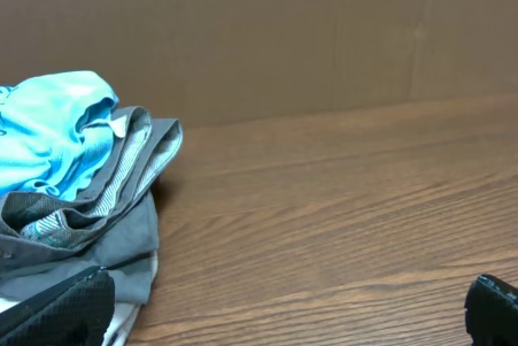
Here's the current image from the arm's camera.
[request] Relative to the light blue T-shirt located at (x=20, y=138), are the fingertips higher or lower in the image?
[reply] lower
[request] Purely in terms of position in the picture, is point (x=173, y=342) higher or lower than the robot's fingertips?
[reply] lower
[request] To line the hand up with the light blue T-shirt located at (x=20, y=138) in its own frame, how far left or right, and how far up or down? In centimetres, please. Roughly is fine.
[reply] 24 cm to the left / 6 cm down
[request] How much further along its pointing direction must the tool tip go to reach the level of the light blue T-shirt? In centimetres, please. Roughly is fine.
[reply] 23 cm
